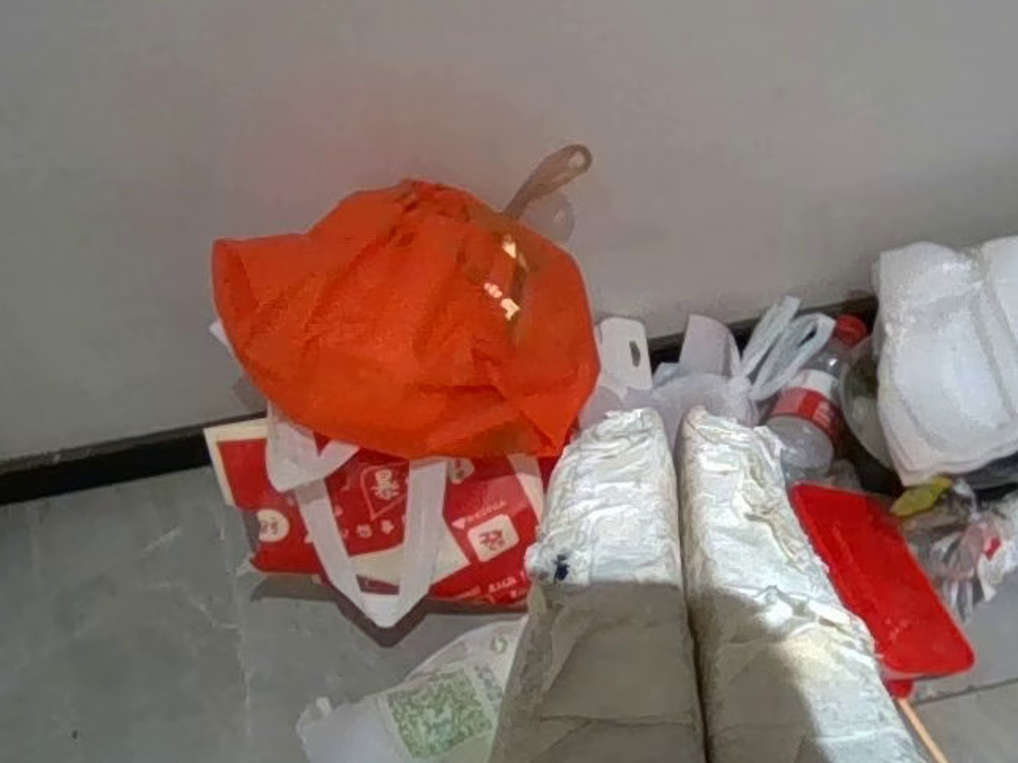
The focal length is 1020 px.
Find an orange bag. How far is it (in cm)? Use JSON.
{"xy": [406, 315], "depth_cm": 60.6}
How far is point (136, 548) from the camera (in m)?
0.87
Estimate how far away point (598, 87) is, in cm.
69.9
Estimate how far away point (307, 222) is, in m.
0.74
